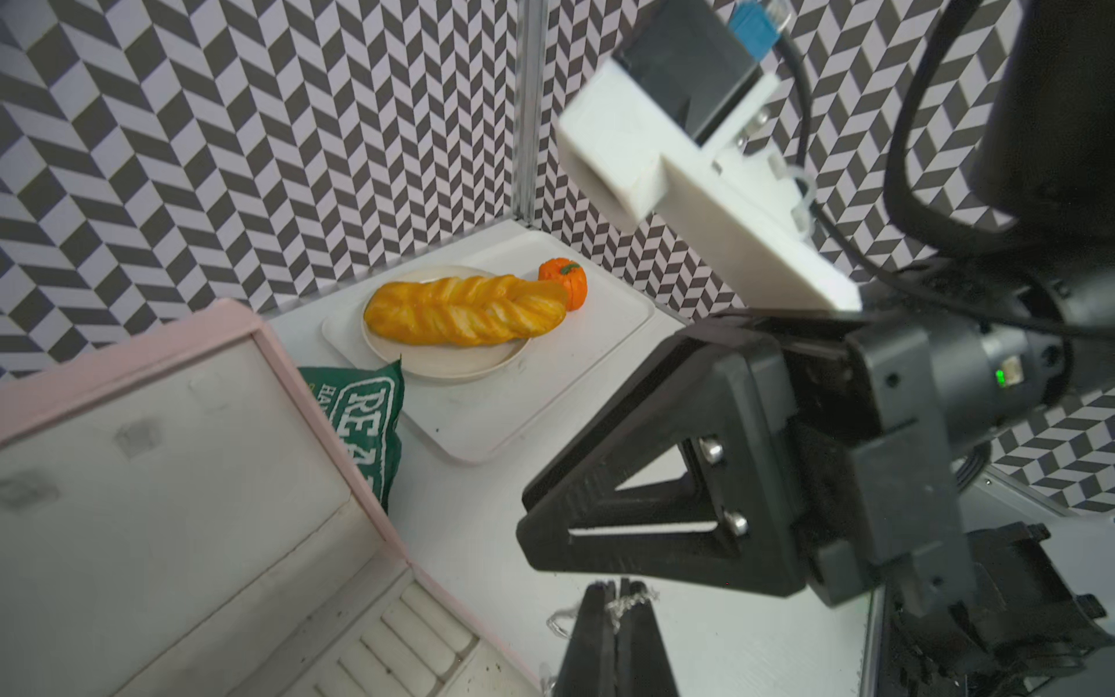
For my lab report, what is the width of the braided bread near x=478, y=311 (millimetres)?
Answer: Roughly 84 millimetres
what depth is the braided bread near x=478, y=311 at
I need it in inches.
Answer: Roughly 17.9 inches
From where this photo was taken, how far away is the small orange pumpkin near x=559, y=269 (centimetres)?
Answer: Roughly 53.4 centimetres
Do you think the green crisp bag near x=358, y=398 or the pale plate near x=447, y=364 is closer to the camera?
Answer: The green crisp bag
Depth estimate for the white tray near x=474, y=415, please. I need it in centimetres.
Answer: Roughly 42.8 centimetres
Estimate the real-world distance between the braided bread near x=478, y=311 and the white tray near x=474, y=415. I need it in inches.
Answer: Roughly 4.5 inches
